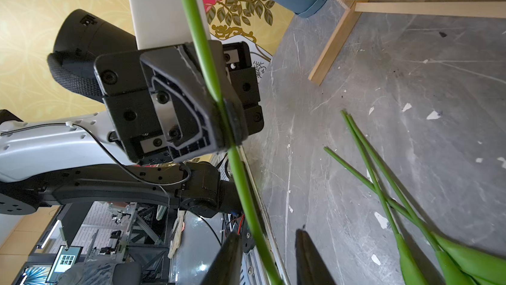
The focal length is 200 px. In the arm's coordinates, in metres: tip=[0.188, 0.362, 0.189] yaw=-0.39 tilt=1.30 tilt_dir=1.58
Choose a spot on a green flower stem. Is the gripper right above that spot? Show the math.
Green flower stem: pixel (420, 224)
Going straight down, the gripper lands at: (431, 264)
Offset right in the image ≈ 0.008 m (measured parallel to the ground, though from here the point appears left of the landing spot)
Offset up in the image ≈ 0.029 m
Image right, in the arm's axes = (cos(yaw), sin(yaw)) = (cos(-0.39), sin(-0.39)) = (0.925, -0.380)
Image up, in the arm's axes = (-sin(yaw), cos(yaw)) = (0.380, 0.925)
Move = offset right · image right + offset up · image up = 0.008 · (0.925, -0.380) + 0.029 · (0.380, 0.925) = (0.018, 0.024) m
Target = tip + move = (0.188, 0.362) + (0.018, 0.024) = (0.206, 0.386) m
Distance to move = √(0.018² + 0.024²) = 0.030 m
Lined up (within 0.02 m)? 0.030 ≥ 0.02, so no
